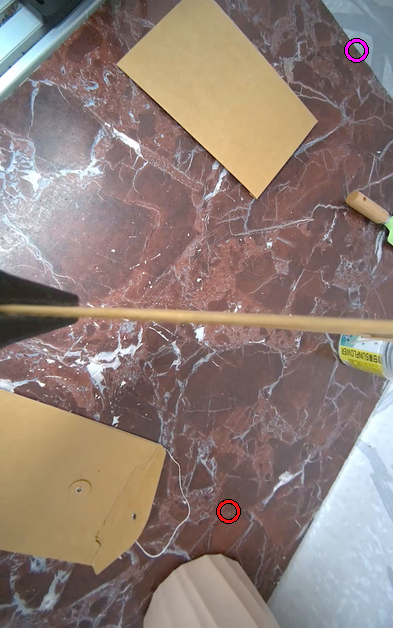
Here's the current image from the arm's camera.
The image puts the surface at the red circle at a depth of 35.2 cm.
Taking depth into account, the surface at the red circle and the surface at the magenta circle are 79.9 cm apart.
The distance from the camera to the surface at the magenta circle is 38.1 cm.
